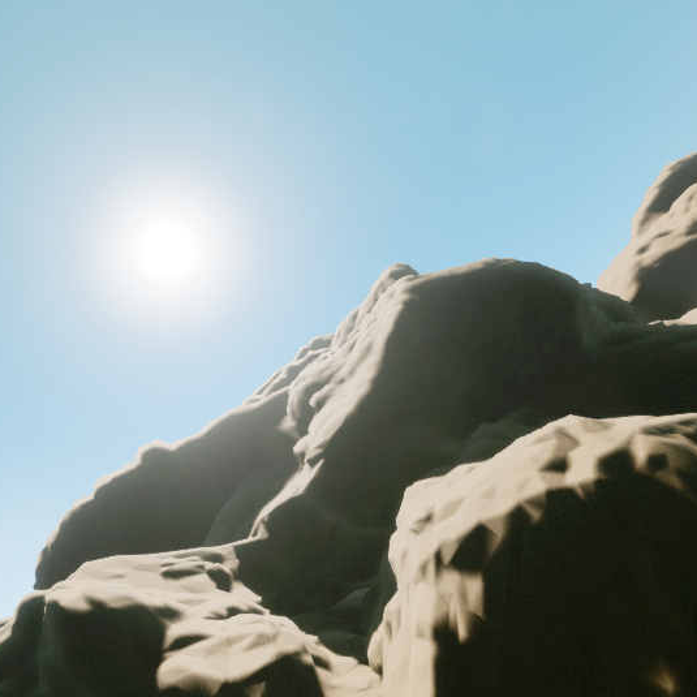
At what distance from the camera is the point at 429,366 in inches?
948

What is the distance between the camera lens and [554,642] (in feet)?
23.8

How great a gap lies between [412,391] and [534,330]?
762cm

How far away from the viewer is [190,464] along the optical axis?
3341cm

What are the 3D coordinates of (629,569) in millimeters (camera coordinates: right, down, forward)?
(4988, 3982, 7481)

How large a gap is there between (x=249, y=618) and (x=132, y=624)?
3.09 m

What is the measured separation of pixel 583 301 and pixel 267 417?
2462 cm

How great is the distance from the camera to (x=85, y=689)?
7.88m

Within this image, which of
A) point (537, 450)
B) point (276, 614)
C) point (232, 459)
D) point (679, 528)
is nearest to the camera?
point (679, 528)

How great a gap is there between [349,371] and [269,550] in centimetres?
1191

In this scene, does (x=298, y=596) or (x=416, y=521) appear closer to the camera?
(x=416, y=521)

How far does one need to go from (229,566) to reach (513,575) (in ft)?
40.4

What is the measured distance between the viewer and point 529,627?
7.63 metres

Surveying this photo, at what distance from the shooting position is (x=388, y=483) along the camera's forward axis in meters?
16.9

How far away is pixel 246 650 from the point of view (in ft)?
29.5

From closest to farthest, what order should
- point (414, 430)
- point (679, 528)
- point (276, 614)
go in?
point (679, 528) < point (276, 614) < point (414, 430)

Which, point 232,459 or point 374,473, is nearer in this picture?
point 374,473

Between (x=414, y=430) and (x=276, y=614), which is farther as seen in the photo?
(x=414, y=430)

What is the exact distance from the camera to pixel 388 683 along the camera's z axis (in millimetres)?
9055

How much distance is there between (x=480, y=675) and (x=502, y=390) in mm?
16179

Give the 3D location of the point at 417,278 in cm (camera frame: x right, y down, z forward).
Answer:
(488, -492, 3088)

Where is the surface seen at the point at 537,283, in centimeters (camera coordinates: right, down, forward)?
(1138, -381, 2635)

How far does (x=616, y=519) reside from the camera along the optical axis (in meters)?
8.28
